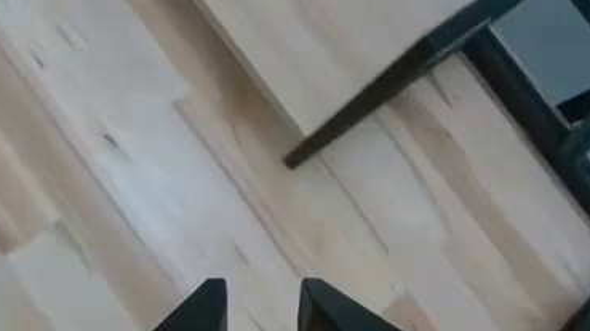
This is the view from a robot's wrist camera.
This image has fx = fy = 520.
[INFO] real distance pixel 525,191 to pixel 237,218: 10 inches
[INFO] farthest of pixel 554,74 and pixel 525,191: pixel 554,74
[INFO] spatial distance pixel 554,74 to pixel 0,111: 67 inches
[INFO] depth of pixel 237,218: 15 inches
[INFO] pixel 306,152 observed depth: 14 inches
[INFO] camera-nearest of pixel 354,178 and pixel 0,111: pixel 0,111
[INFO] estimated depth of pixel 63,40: 14 inches
